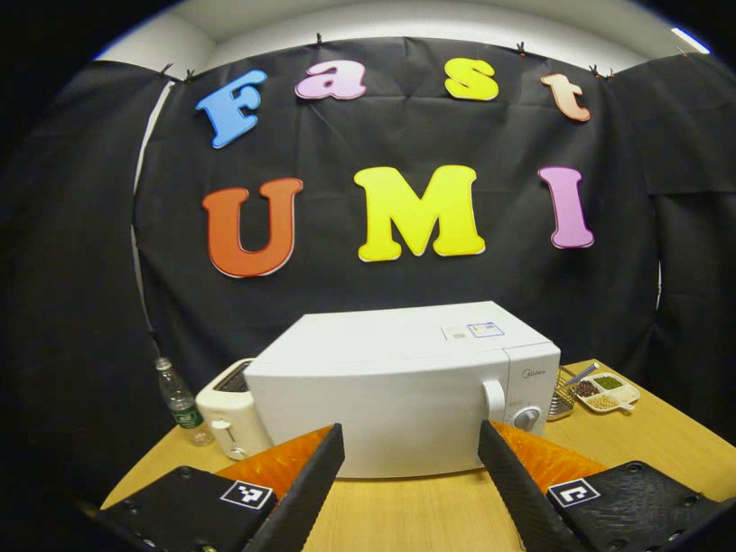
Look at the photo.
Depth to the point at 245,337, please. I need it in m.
0.741
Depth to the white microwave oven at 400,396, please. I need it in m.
0.292
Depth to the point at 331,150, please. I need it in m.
0.727
